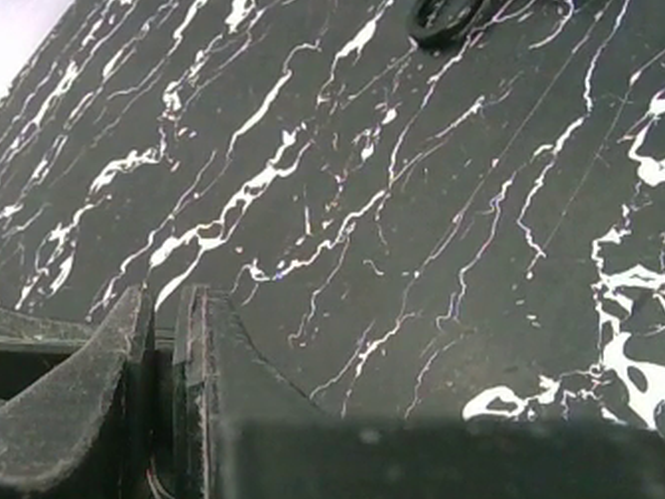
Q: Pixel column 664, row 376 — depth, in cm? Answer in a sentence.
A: Pixel column 664, row 376 sits 26.9 centimetres from the camera.
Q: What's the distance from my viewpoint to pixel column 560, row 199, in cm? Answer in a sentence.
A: Pixel column 560, row 199 has a depth from the camera of 32.1 centimetres.
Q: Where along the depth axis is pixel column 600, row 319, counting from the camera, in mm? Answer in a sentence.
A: The estimated depth of pixel column 600, row 319 from the camera is 289 millimetres.
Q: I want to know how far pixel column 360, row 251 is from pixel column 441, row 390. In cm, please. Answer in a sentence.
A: Going straight from pixel column 360, row 251 to pixel column 441, row 390 covers 8.1 centimetres.
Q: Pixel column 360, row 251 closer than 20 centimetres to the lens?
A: no
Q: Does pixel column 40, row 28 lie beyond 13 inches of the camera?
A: yes
